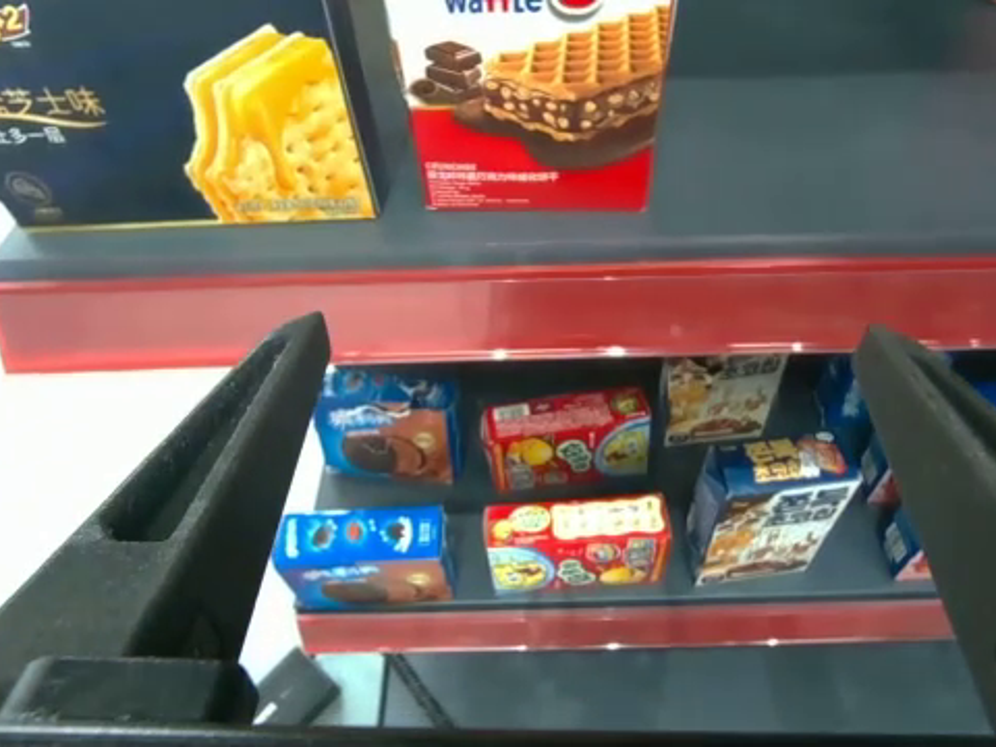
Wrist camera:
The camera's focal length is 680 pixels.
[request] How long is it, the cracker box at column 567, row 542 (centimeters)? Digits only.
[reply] 13.1
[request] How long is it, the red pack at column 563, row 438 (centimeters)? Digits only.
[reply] 13.6
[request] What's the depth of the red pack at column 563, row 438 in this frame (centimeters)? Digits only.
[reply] 55.7
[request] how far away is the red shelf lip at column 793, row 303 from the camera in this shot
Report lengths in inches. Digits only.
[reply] 10.2
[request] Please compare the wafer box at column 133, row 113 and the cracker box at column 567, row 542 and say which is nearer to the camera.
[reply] wafer box
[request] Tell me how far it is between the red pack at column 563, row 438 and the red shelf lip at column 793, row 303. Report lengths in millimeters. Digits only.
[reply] 317
